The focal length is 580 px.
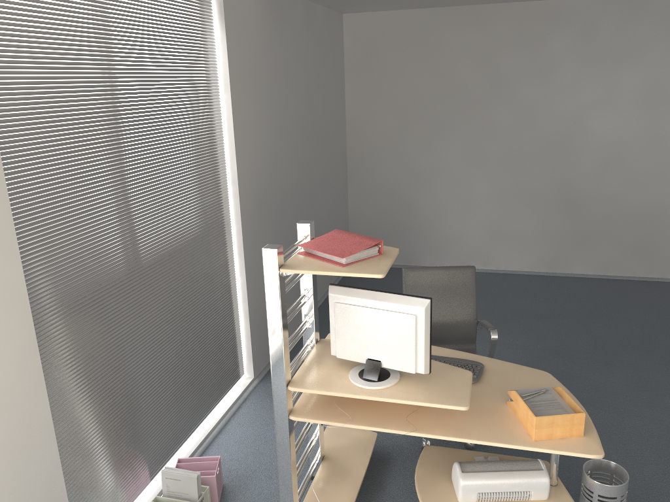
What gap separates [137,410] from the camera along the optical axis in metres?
3.18

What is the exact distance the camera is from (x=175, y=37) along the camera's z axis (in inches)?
133

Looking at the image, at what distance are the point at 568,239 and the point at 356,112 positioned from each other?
2.85 metres

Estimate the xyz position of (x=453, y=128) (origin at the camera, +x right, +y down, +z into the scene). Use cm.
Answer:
(135, -140, 661)

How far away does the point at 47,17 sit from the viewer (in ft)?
7.97

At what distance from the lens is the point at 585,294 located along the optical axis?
6.15 metres

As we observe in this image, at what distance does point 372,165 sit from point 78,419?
4.92m

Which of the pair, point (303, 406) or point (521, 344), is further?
point (521, 344)

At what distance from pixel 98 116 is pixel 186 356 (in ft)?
5.23

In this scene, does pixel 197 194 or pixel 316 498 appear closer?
pixel 316 498

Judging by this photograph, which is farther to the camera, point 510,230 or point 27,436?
point 510,230

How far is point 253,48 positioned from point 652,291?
4.81 m

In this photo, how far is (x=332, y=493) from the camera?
122 inches

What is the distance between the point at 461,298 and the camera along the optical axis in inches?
151

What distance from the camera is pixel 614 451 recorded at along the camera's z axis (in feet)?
11.8

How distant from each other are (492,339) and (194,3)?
8.99ft

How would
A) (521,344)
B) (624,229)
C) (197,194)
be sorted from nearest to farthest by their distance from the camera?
(197,194) < (521,344) < (624,229)

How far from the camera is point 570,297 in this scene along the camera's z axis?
6.07 metres

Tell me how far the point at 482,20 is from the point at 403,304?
15.3ft

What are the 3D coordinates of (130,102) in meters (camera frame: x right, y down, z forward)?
(-1.06, -0.77, 2.99)

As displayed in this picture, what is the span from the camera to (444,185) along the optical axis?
6.82 meters

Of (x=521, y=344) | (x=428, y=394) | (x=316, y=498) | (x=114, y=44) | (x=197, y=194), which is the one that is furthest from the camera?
(x=521, y=344)

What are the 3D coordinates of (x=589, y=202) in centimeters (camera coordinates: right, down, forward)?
(283, -53, 645)
